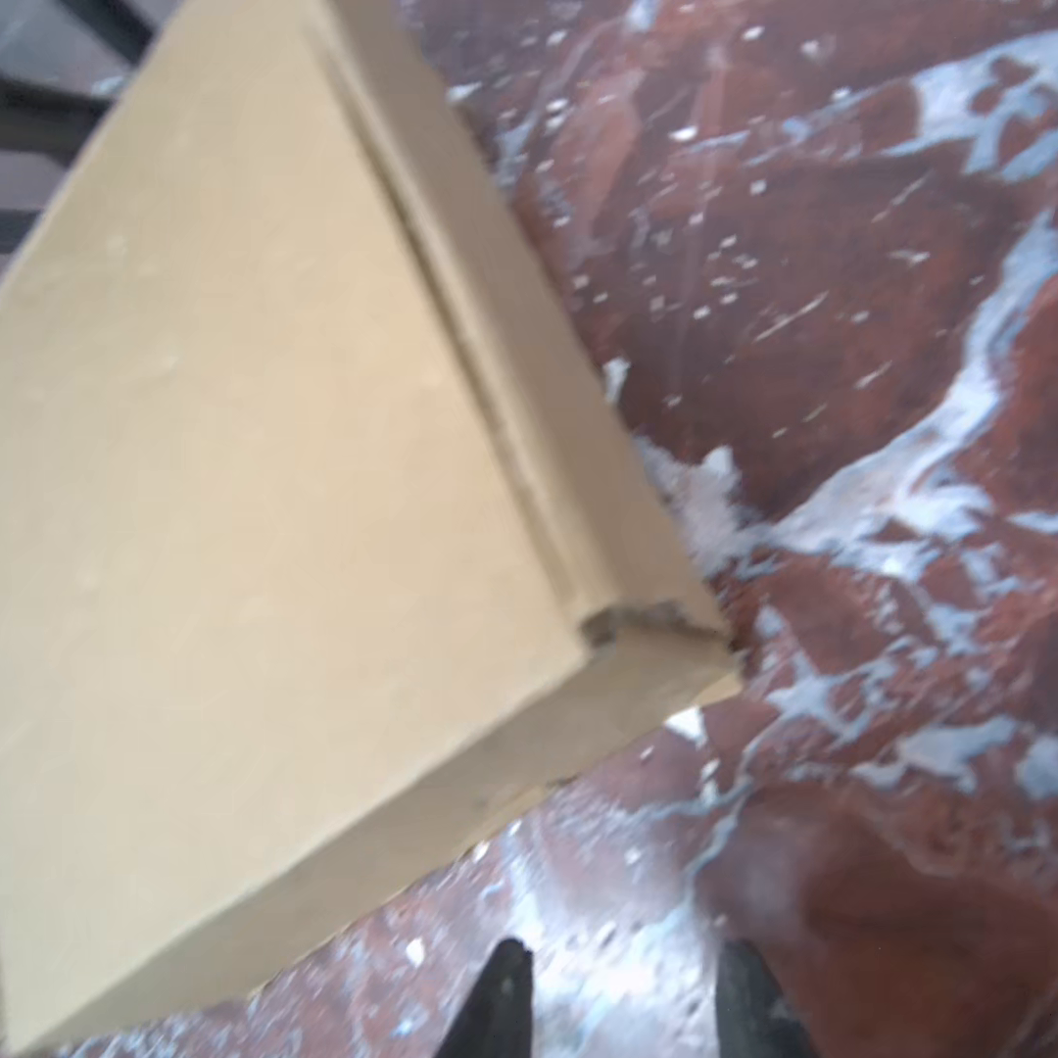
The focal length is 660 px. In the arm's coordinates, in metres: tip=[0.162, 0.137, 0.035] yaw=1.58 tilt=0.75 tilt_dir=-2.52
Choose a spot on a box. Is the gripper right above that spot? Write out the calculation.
Box: at (229, 510)
Where the gripper would land: (685, 908)
Offset right in the image: about -0.060 m
Offset up in the image: about 0.066 m
Image right, in the arm's axes = (cos(yaw), sin(yaw)) = (cos(1.58), sin(1.58)) = (-0.009, 1.000)
Image up, in the arm's axes = (-sin(yaw), cos(yaw)) = (-1.000, -0.009)
Move = offset right * image right + offset up * image up = -0.060 * (-0.009, 1.000) + 0.066 * (-1.000, -0.009) = (-0.065, -0.061) m
Target = tip + move = (0.162, 0.137) + (-0.065, -0.061) = (0.097, 0.076) m
Distance to move = sqrt((-0.065)^2 + (-0.061)^2) = 0.089 m
Lined up (within 0.02 m)? 0.089 >= 0.02, so no
